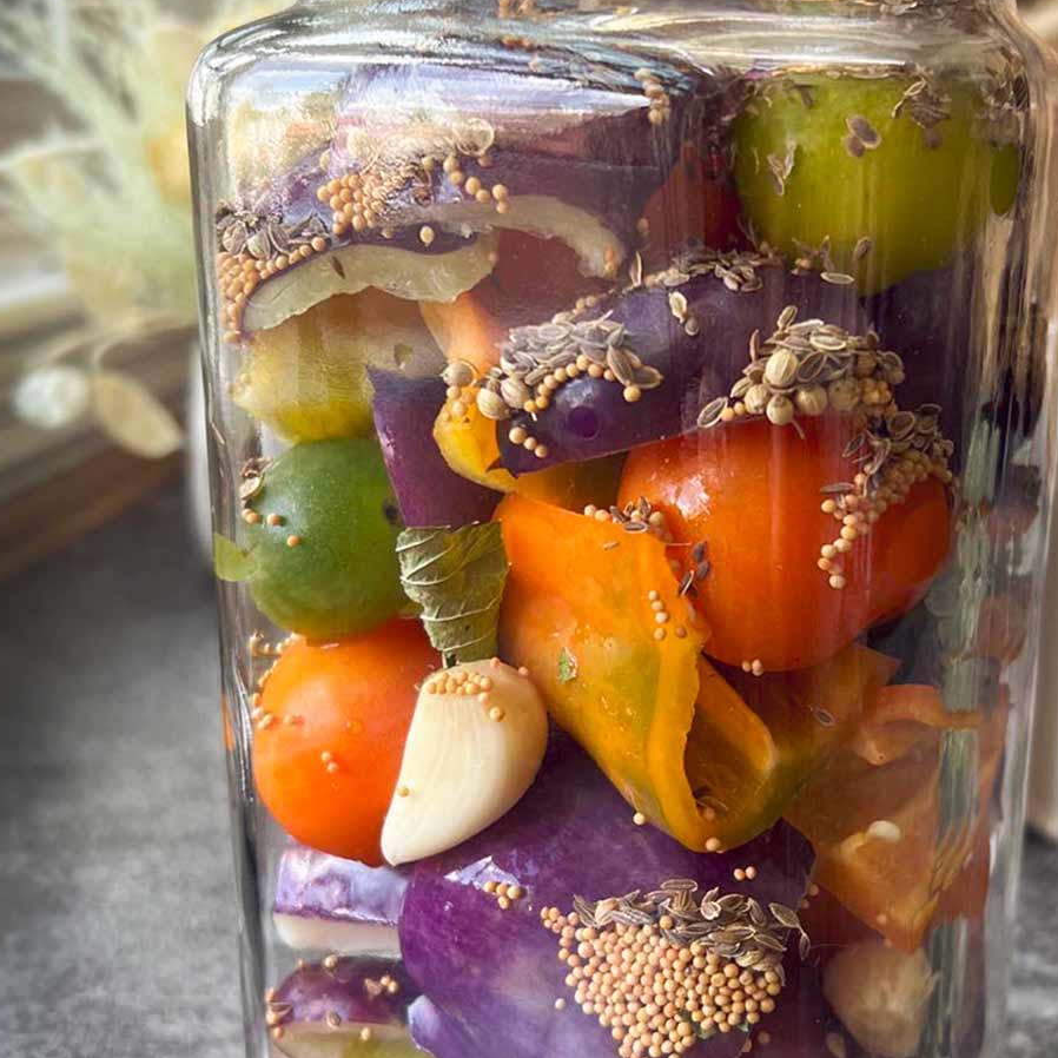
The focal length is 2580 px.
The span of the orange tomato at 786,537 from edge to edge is 41 mm.
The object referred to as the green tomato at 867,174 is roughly 36 mm long.
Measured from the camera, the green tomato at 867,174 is 328 mm away.
